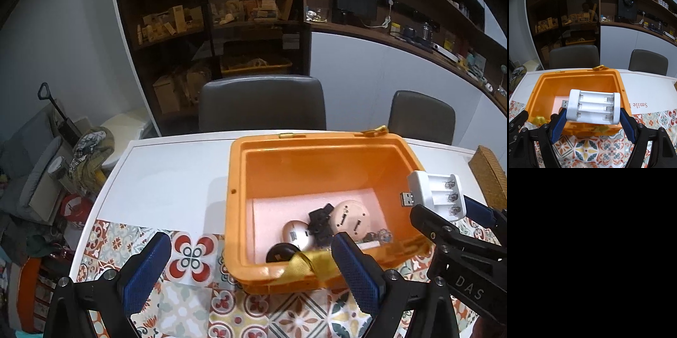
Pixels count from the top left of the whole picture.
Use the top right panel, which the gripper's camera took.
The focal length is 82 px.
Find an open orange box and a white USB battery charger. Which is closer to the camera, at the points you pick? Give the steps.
Open orange box: at (549, 87), depth ≈ 31.1 cm
White USB battery charger: at (594, 106), depth ≈ 11.4 cm
Comparison: 11.4 < 31.1
Closer: white USB battery charger
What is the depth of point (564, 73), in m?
0.272
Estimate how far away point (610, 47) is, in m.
0.763
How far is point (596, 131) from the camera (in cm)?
15.2
